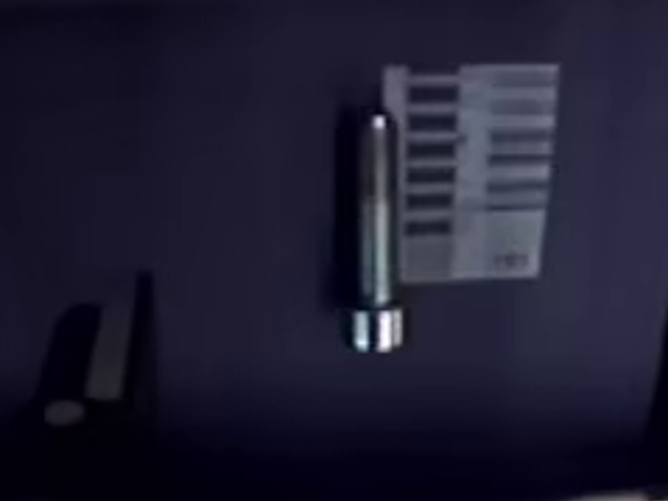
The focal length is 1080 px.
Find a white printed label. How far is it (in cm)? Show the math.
Location: (473, 110)
Edges: (401, 173), (552, 173)
Span in the image = 552 - 401 = 151 px
True span ≈ 3.2 cm
Distance = focal length * true span / span in the image = 1080 * 3.2 / 151 = 22.9 cm
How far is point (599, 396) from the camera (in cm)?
24.5
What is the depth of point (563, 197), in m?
0.221
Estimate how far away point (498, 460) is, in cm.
25.4
